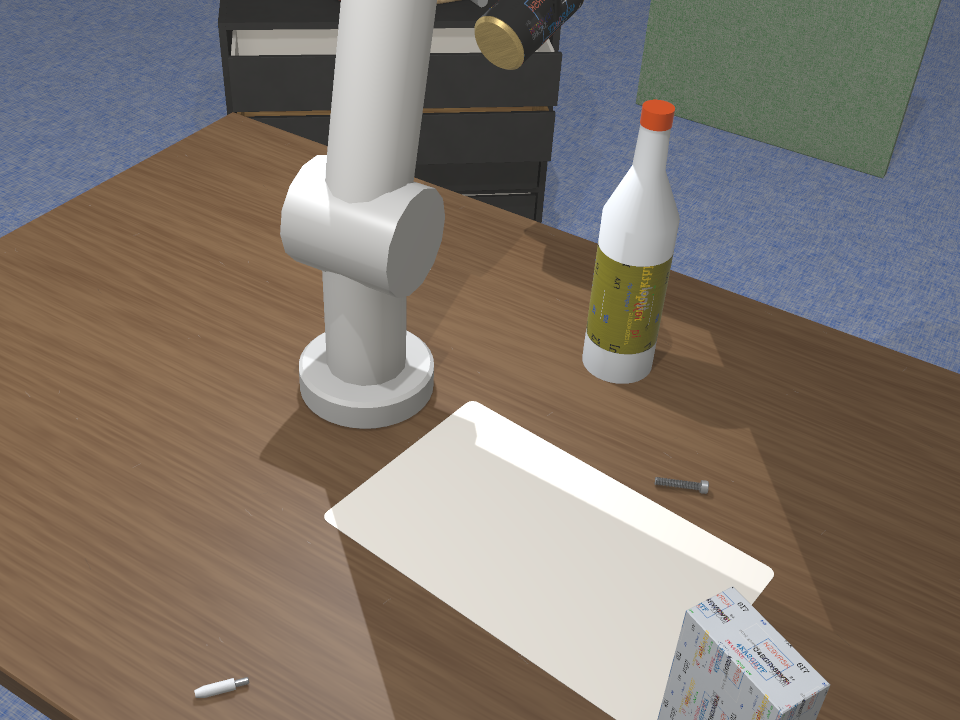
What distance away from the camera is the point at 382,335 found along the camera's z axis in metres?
1.063

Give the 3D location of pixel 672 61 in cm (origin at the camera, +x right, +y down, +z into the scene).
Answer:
(63.3, -98.2, 363.2)

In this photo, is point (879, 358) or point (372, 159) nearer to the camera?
point (372, 159)

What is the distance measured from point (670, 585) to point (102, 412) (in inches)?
22.72

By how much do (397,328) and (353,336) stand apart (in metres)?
0.044

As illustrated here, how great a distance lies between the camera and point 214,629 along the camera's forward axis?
90.4 cm

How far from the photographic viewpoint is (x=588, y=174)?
3.394 m

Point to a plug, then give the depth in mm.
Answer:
[220, 687], 852 mm

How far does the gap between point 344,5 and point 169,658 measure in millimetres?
550

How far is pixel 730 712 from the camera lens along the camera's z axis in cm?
70.8

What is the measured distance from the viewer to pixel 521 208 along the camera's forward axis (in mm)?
2746

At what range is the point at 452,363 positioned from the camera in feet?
3.892

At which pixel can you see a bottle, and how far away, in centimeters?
(634,258), 107.5 centimeters

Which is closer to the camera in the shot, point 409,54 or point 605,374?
point 409,54

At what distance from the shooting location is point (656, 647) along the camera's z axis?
2.988 feet

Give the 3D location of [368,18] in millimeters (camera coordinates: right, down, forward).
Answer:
(-91, -279, 902)

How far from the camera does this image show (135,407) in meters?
1.107

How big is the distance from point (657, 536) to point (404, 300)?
0.326 meters

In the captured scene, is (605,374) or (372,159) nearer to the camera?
(372,159)
